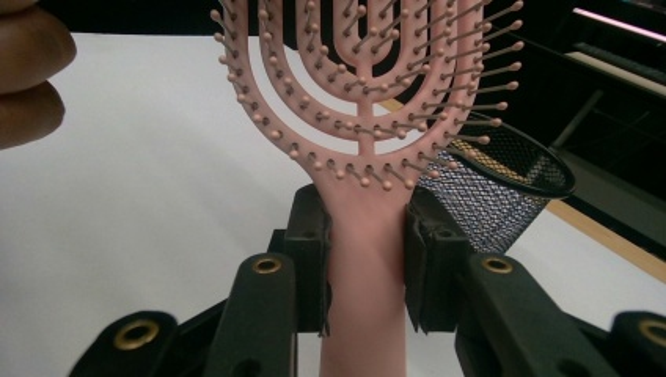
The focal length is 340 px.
Question: Along the viewing direction, how far away is the pink stem at pixel (365, 259)?
1: 8.7 cm
2: 5.3 cm
Answer: 1

Question: Point (223, 200) nearer to the lens than the cup at pixel (490, 192)?
1: No
2: Yes
Answer: 1

Question: I want to know how far point (153, 332) is from the camera.
1: 5.5 cm
2: 8.9 cm
Answer: 1

Question: Give me the depth of point (462, 215).
1: 39.0 cm
2: 19.1 cm
3: 4.6 cm
4: 9.3 cm
Answer: 2

Question: please estimate depth for point (52, 346)
1: 64.4 cm
2: 136.1 cm
3: 14.4 cm
4: 30.5 cm
Answer: 3

Question: Q: distance between the cup at pixel (490, 192) and the pink stem at pixel (365, 259)?
1: 6.1 cm
2: 22.3 cm
3: 42.8 cm
4: 11.7 cm
Answer: 4

Question: Say the depth of point (591, 98).
1: 129.6 cm
2: 236.6 cm
Answer: 1

